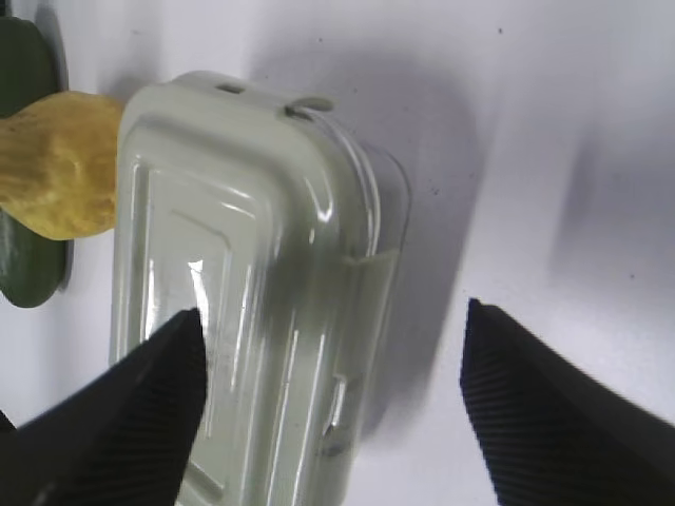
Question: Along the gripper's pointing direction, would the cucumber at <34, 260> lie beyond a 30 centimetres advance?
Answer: No

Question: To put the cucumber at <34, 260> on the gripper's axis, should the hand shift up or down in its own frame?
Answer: Down

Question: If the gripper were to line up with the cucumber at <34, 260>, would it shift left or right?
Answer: Left

